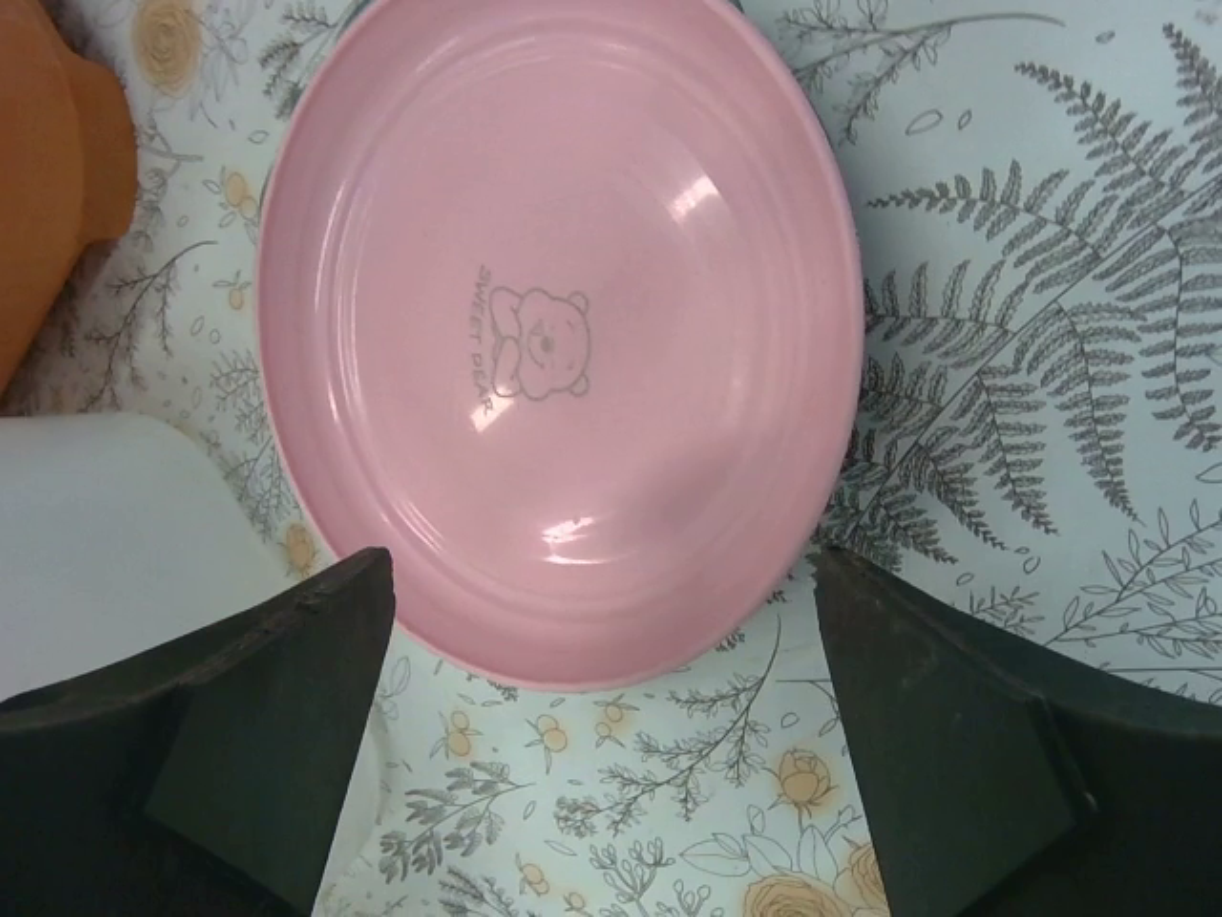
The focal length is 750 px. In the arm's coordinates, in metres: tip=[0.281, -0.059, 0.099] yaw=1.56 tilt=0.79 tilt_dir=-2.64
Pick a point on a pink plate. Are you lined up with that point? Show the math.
Pink plate: at (562, 276)
Going straight down, the gripper lands at: (708, 496)
Gap right in the image ≈ -0.048 m
Gap up in the image ≈ 0.058 m
Image right, in the arm's axes = (cos(yaw), sin(yaw)) = (cos(1.56), sin(1.56)) = (0.011, 1.000)
Image up, in the arm's axes = (-sin(yaw), cos(yaw)) = (-1.000, 0.011)
Move = gap right * image right + gap up * image up = -0.048 * (0.011, 1.000) + 0.058 * (-1.000, 0.011) = (-0.059, -0.047) m
Target = tip + move = (0.281, -0.059) + (-0.059, -0.047) = (0.222, -0.106) m
Distance to move = sqrt((-0.059)^2 + (-0.047)^2) = 0.075 m
Lined up (within 0.02 m)? 0.075 >= 0.02, so no
